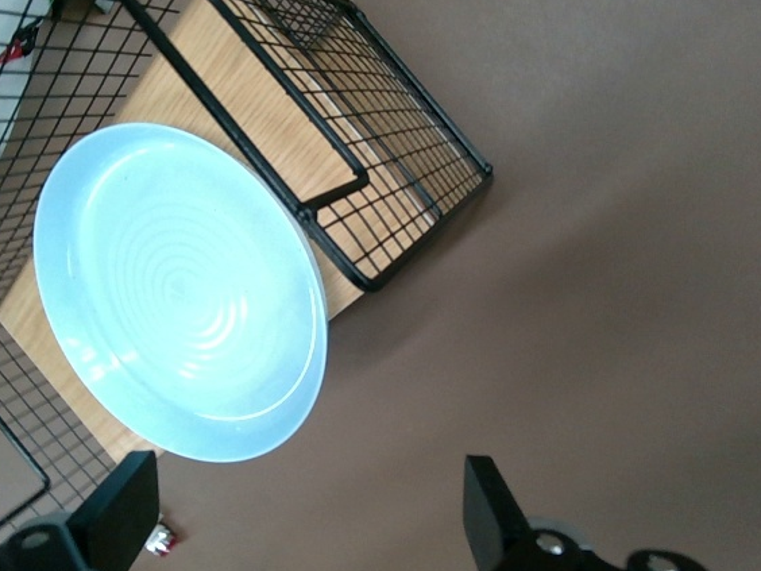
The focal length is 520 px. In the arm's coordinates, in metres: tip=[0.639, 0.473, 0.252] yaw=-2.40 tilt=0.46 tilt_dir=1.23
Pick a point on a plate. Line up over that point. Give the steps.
Plate: at (180, 284)
Spot straight below the gripper: (470, 253)
Error right in the image ≈ -0.125 m
Error up in the image ≈ 0.016 m (measured parallel to the ground, though from here the point appears below the landing spot)
Image right, in the arm's axes = (cos(yaw), sin(yaw)) = (cos(-2.40), sin(-2.40)) = (-0.737, -0.675)
Image up, in the arm's axes = (-sin(yaw), cos(yaw)) = (0.675, -0.737)
Move = error right × image right + error up × image up = -0.125 × (-0.737, -0.675) + 0.016 × (0.675, -0.737) = (0.103, 0.073) m
New position = tip + move = (0.639, 0.473) + (0.103, 0.073) = (0.742, 0.546) m
Distance to move = √(0.103² + 0.073²) = 0.126 m
Lined up to begin with (within 0.02 m)? 0.126 ≥ 0.02, so no
